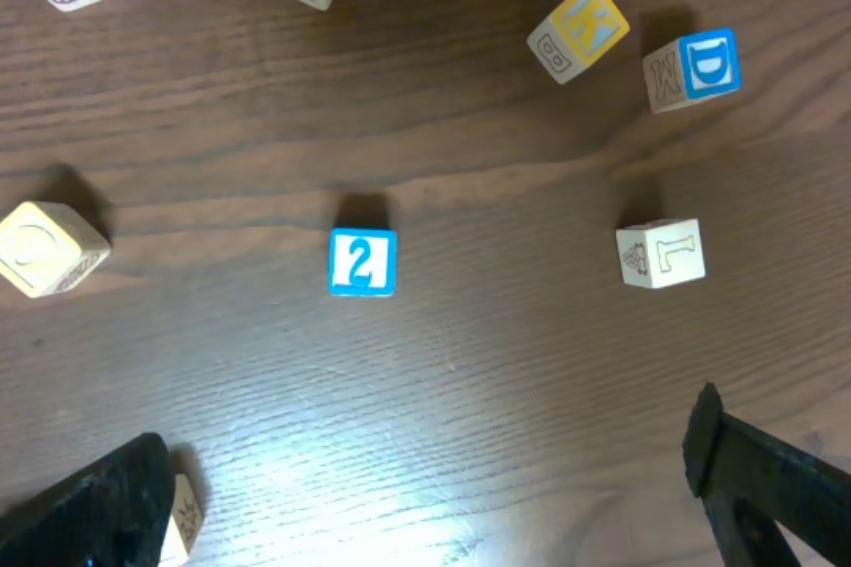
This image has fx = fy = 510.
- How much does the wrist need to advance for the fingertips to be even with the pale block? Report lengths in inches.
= 4.8
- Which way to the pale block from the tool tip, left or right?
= left
